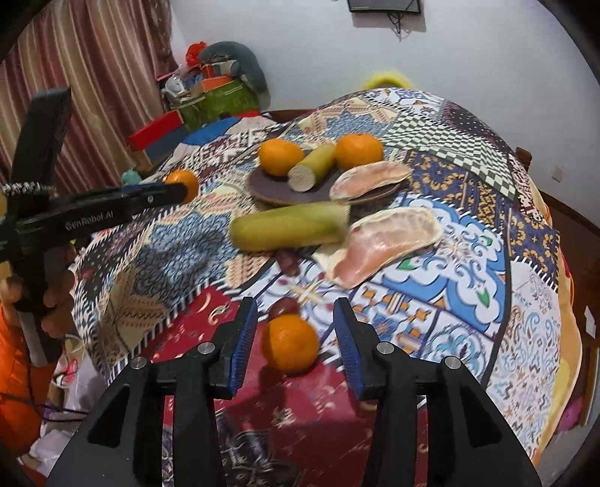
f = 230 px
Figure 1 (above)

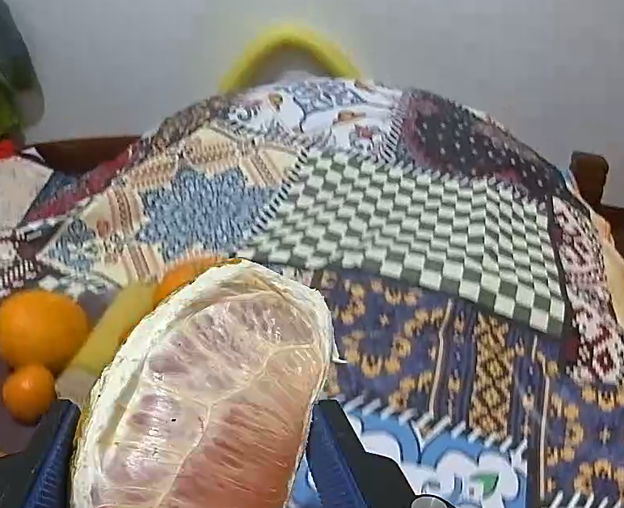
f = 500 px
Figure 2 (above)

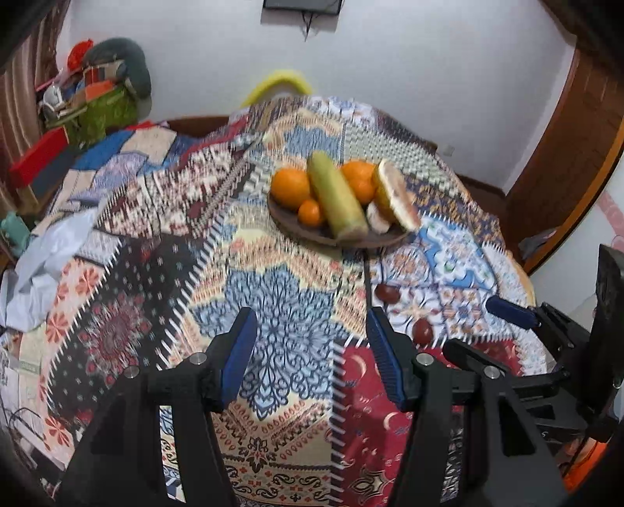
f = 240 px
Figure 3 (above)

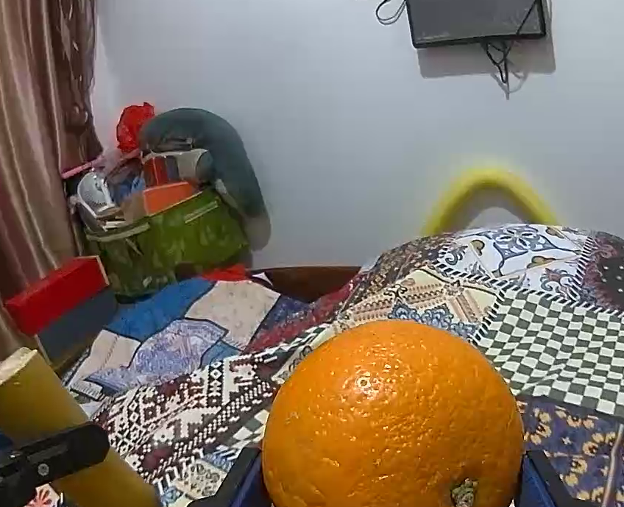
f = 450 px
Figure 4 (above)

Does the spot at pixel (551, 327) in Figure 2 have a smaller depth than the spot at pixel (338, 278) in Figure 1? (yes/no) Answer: no
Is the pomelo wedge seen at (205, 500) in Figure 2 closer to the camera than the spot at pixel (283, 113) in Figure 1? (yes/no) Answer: yes
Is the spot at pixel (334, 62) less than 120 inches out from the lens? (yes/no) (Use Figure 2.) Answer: yes
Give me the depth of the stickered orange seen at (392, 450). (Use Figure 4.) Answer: around 3.2 inches
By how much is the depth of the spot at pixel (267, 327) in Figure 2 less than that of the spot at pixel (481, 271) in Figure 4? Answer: 16.5 inches
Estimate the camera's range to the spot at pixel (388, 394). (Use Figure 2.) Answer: around 10.6 inches
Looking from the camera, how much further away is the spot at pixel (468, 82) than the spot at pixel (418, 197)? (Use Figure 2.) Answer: around 33.1 inches
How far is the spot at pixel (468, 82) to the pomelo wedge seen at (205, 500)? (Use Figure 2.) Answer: around 55.4 inches
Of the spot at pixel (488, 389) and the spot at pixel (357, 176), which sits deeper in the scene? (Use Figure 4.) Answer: the spot at pixel (357, 176)
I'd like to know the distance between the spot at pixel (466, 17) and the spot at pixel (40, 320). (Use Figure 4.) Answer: around 53.6 inches
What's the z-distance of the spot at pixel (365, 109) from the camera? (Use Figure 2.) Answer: around 22.3 inches
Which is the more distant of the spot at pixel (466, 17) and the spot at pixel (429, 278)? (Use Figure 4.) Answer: the spot at pixel (466, 17)
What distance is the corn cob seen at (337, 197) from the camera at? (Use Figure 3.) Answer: around 9.1 inches
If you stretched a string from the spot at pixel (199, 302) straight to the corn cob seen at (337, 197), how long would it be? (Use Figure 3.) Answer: around 6.4 inches
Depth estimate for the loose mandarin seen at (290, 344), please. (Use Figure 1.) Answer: around 4.5 inches
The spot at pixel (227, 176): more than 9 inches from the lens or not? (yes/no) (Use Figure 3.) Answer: yes
